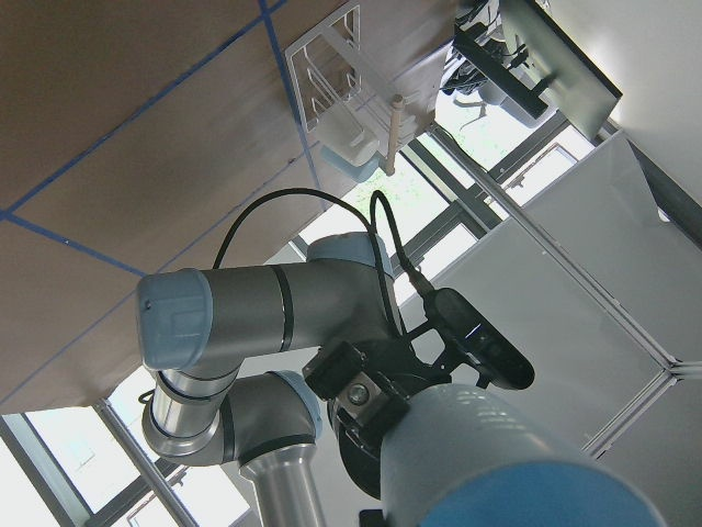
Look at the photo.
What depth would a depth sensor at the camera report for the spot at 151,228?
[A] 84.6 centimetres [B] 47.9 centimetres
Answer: [A]
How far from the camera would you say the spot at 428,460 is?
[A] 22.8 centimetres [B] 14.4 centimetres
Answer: [B]
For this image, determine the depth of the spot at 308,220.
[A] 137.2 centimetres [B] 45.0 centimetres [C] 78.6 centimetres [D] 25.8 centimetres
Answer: [A]
